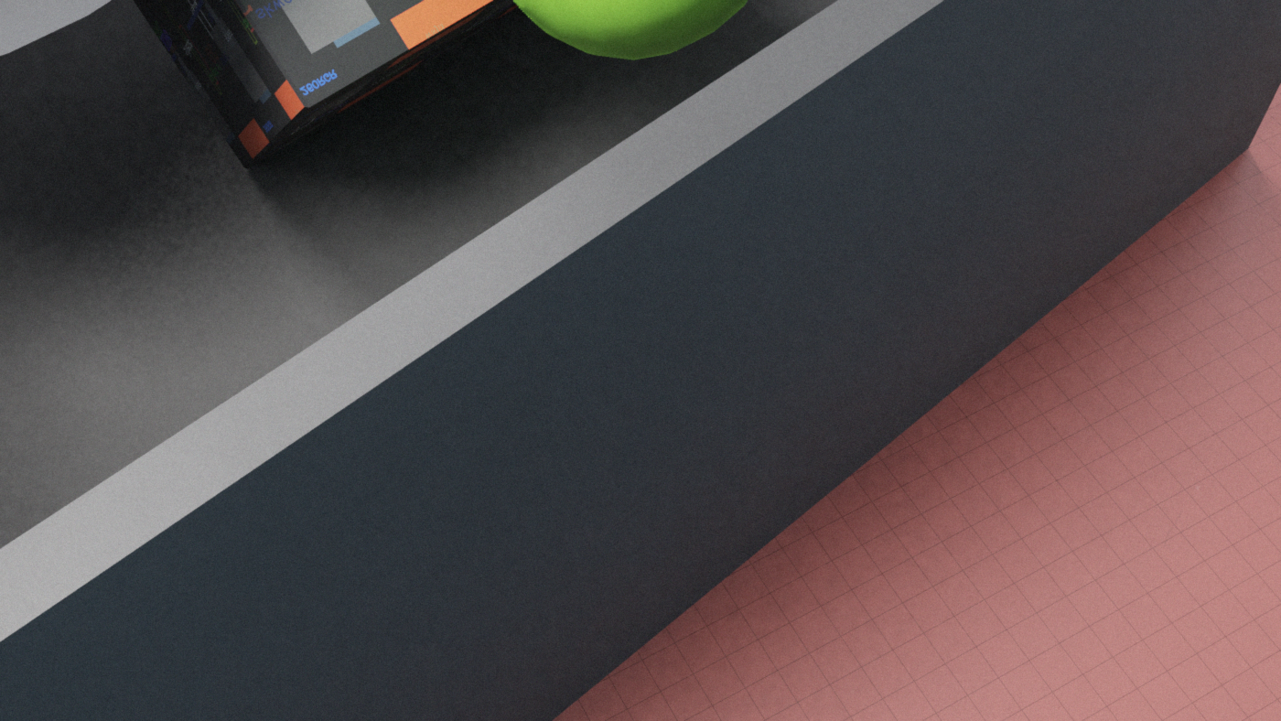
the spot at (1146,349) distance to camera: 0.411 m
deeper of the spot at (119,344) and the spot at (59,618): the spot at (119,344)
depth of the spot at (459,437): 0.231 m
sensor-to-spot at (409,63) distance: 0.426 m
